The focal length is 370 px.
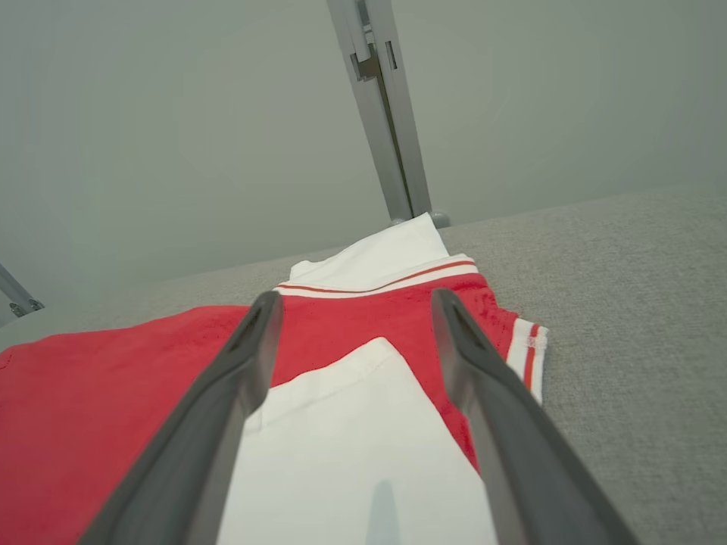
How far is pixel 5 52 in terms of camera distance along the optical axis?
21.90 inches

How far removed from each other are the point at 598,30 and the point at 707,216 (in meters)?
0.33

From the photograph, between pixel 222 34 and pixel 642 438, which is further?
pixel 222 34

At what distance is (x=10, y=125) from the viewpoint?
2.081ft

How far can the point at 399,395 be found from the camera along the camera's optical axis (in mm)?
194

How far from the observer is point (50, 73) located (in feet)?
1.87

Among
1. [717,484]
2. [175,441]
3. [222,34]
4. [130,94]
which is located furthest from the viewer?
[130,94]

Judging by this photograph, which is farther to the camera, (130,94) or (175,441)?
(130,94)

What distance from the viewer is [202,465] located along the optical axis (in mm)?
61

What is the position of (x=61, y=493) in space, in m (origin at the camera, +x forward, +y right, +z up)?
(0.203, -0.176, -0.130)

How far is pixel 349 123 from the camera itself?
0.57 metres

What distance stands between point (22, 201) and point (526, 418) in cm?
102.4

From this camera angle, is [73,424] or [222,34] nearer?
[73,424]

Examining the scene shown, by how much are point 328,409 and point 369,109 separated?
47.4 centimetres

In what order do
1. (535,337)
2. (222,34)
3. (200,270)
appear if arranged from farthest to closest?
1. (200,270)
2. (222,34)
3. (535,337)

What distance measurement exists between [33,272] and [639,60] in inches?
49.50

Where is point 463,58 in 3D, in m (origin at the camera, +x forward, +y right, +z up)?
(0.495, 0.131, 0.282)

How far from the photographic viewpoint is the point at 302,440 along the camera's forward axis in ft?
0.61

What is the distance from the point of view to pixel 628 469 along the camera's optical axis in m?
0.15

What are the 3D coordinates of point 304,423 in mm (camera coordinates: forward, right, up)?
(193, -31, -79)

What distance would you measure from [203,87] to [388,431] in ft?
1.92

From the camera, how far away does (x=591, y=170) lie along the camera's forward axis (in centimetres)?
55.7
